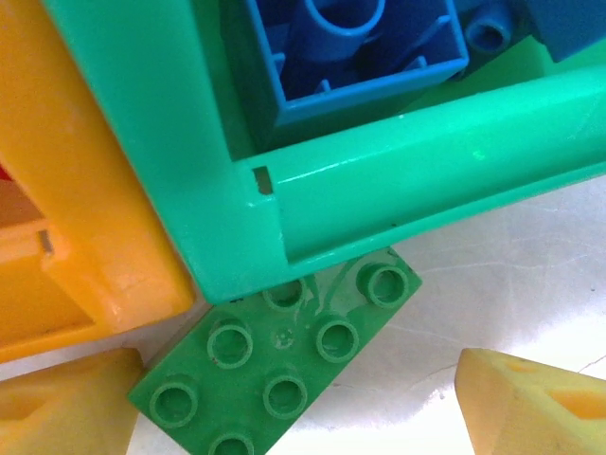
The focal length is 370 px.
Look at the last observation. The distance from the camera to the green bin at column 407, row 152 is six centimetres.
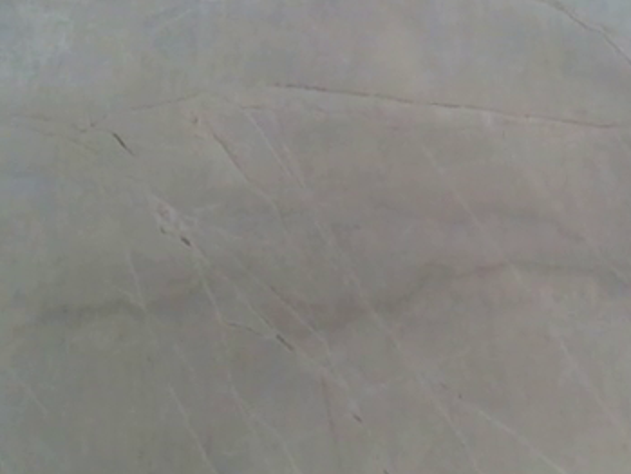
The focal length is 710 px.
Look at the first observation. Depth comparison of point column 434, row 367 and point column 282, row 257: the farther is point column 434, row 367.
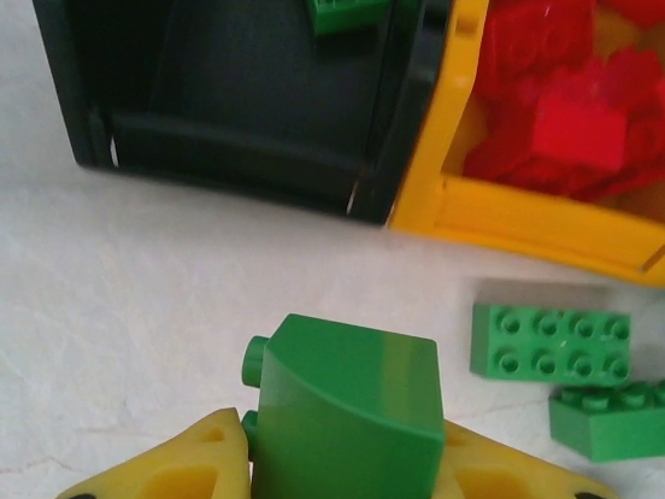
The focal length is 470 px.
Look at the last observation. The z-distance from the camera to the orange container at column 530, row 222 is eighteen centimetres.
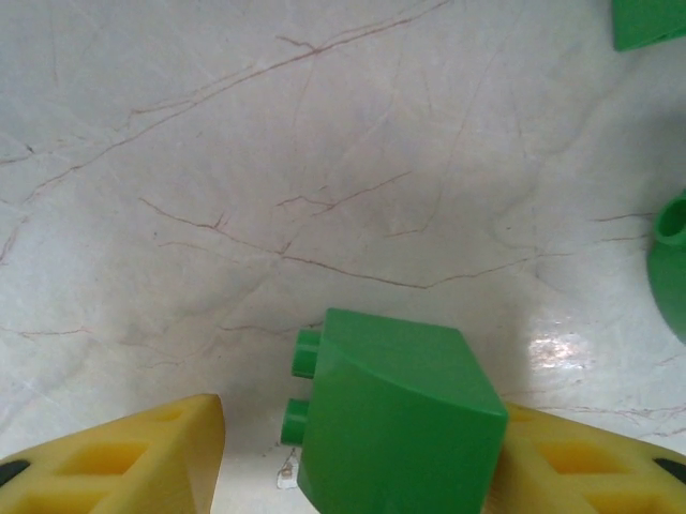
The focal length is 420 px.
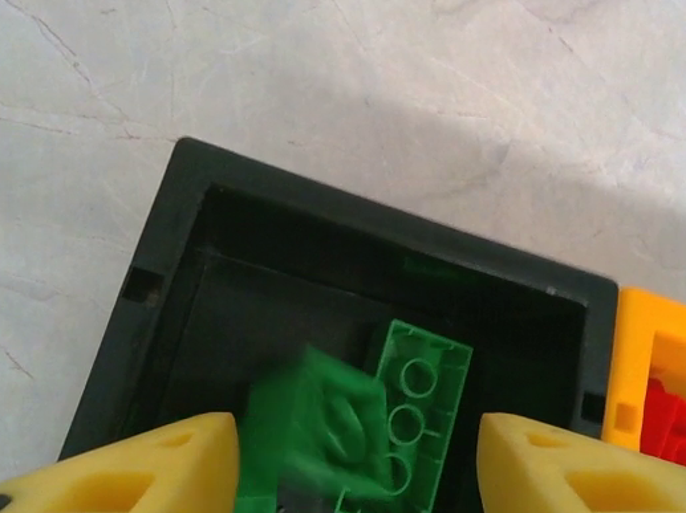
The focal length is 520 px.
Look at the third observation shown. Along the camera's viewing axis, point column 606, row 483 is twenty-one centimetres out.
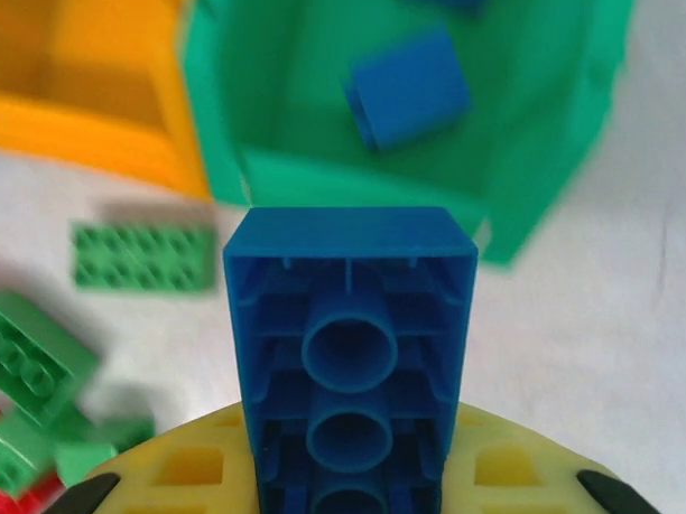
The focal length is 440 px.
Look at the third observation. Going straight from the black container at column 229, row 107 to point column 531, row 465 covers nineteen centimetres.
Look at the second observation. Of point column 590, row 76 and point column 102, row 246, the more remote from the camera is point column 590, row 76.
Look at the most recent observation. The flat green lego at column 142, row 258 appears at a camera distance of twenty centimetres.
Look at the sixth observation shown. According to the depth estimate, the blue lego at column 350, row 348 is seven centimetres from the camera.
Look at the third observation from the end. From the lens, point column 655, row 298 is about nine centimetres away.
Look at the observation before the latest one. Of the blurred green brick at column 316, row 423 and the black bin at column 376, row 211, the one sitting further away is the blurred green brick.
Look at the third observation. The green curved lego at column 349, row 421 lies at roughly seven centimetres from the camera.
